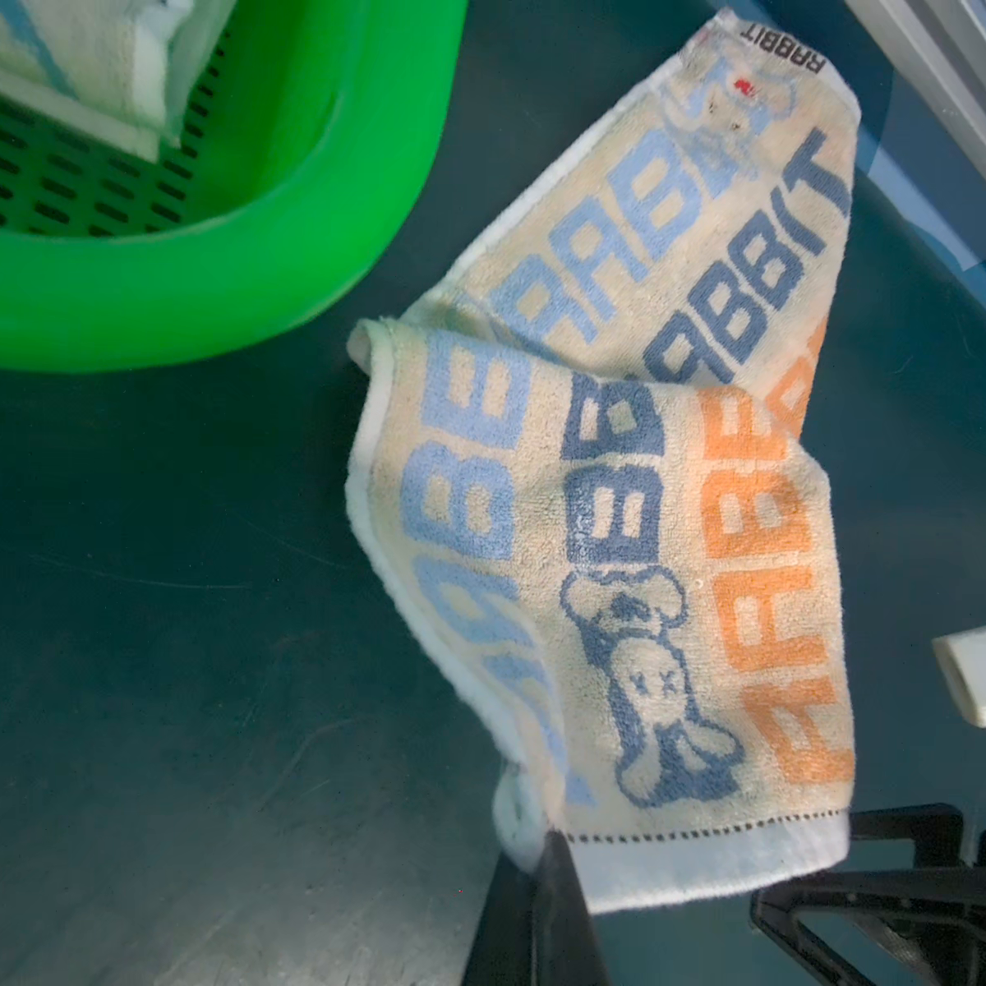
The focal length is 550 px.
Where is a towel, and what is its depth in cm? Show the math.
Position in the image: (587, 504)
Edges: (598, 911), (603, 118)
Size in the image = sqrt((603 - 598)**2 + (911 - 118)**2) = 793 px
Real size ~ 27.2 cm
Distance from the camera = focal length * real size / size in the image = 550 * 27.2 / 793 = 18.9 cm
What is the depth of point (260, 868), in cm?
16.1
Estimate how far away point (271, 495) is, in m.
0.170
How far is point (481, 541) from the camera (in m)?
0.183
